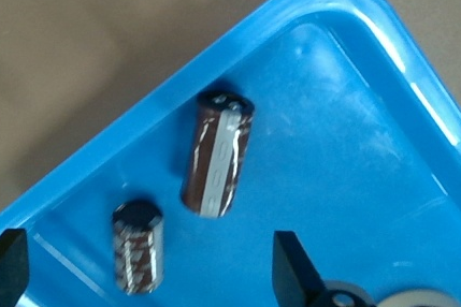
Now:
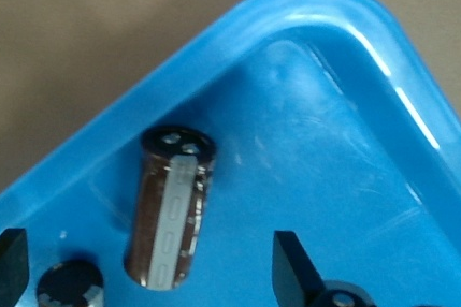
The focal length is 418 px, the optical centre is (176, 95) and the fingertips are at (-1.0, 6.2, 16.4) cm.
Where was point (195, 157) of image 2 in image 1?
[238, 111]
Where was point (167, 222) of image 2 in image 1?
[216, 162]
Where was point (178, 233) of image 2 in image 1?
[225, 171]
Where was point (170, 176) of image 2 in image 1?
[219, 126]
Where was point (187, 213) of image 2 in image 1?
[232, 155]
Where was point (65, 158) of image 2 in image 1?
[133, 118]
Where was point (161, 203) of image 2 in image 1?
[212, 147]
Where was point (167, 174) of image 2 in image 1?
[217, 124]
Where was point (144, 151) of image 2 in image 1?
[200, 107]
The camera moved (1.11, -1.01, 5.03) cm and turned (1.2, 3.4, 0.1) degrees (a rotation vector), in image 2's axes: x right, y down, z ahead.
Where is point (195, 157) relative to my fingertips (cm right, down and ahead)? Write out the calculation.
In image 1: (238, 111)
Lens distortion: small
Corrected for the turn = (238, 111) rotated by (-1.2, -3.4, -0.1) degrees = (213, 120)
Parallax in y = 120 − 157 = -37 px
Pixels from centre = 120 − 95 = 25 px
Depth = (focal length × move down − pixels from centre × move ahead) / parallax = (418 × (-1.01) − 25 × 5.03) / (-37) = (-422.18 − 125.75) / (-37) = -547.93 / (-37) = 14.8 cm
Right of the camera = (x − centre x) × depth / focal length = (195 − 176) × 14.8 / 418 = 0.7 cm
Down from the camera = (y − centre y) × depth / focal length = (157 − 95) × 14.8 / 418 = 2.2 cm
Offset = (right, down, depth) − fingertips = (0.7, 2.2, 14.8) − (-1.0, 6.2, 16.4) = (1.7, -4.0, -1.6) cm
Between the fingers? no
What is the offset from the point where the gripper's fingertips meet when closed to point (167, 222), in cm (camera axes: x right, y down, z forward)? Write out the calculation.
In image 1: (216, 162)
Lens distortion: small
Corrected for the turn = (216, 162) rotated by (-1.2, -3.4, -0.1) degrees = (191, 171)
Parallax in y = 171 − 222 = -51 px
Pixels from centre = 171 − 95 = 76 px
Depth = (focal length × move down − pixels from centre × move ahead) / parallax = (418 × (-1.01) − 76 × 5.03) / (-51) = (-422.18 − 382.28) / (-51) = -804.46 / (-51) = 15.8 cm
Right of the camera = (x − centre x) × depth / focal length = (167 − 176) × 15.8 / 418 = -0.3 cm
Down from the camera = (y − centre y) × depth / focal length = (222 − 95) × 15.8 / 418 = 4.8 cm
Offset = (right, down, depth) − fingertips = (-0.3, 4.8, 15.8) − (-1.0, 6.2, 16.4) = (0.7, -1.4, -0.6) cm
Between the fingers? maybe
